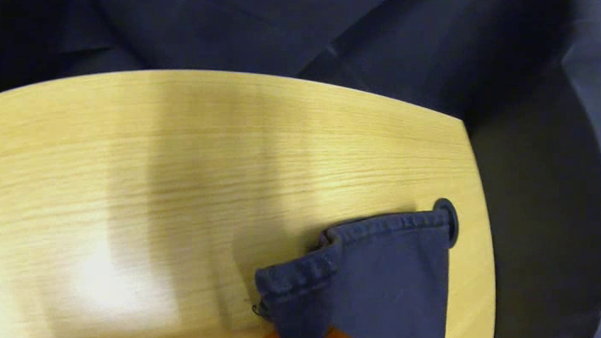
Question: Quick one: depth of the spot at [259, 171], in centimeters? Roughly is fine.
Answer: 18 centimeters

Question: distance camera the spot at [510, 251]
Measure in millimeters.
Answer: 267 millimeters

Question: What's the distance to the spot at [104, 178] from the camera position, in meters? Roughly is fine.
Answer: 0.13 meters

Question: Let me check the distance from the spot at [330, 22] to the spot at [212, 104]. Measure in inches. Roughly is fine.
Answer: 14 inches

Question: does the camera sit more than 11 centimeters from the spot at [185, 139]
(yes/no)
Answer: Yes

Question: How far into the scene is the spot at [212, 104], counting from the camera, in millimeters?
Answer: 183 millimeters

